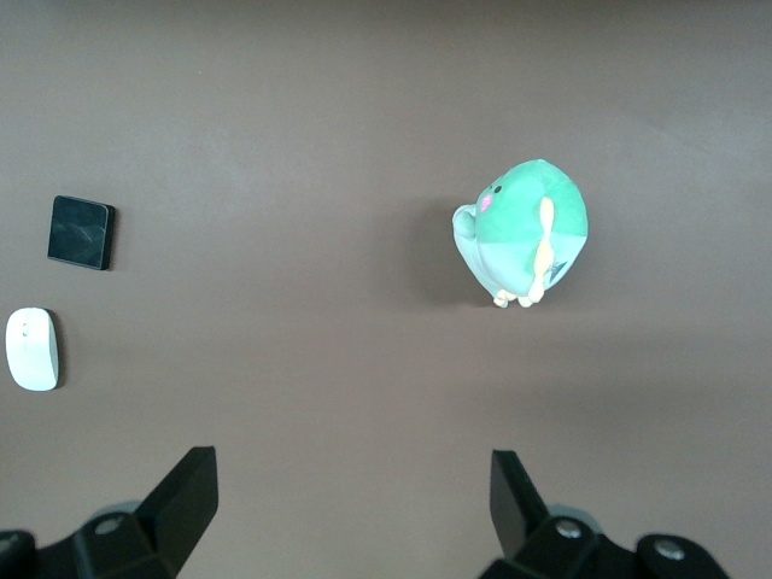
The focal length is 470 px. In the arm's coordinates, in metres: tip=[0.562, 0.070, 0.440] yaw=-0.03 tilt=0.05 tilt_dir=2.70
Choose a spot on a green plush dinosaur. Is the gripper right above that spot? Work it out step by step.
Green plush dinosaur: pixel (521, 235)
Spot straight below the gripper: (392, 303)
Error right in the image ≈ 0.124 m
Error up in the image ≈ 0.082 m
Image right, in the arm's axes = (cos(yaw), sin(yaw)) = (cos(-0.03), sin(-0.03)) = (1.000, -0.030)
Image up, in the arm's axes = (-sin(yaw), cos(yaw)) = (0.030, 1.000)
Move = error right · image right + error up · image up = 0.124 · (1.000, -0.030) + 0.082 · (0.030, 1.000) = (0.126, 0.078) m
Goal = tip + move = (0.562, 0.070) + (0.126, 0.078) = (0.688, 0.148) m
Length of the move = √(0.126² + 0.078²) = 0.148 m
Lined up (within 0.02 m)? 0.148 ≥ 0.02, so no
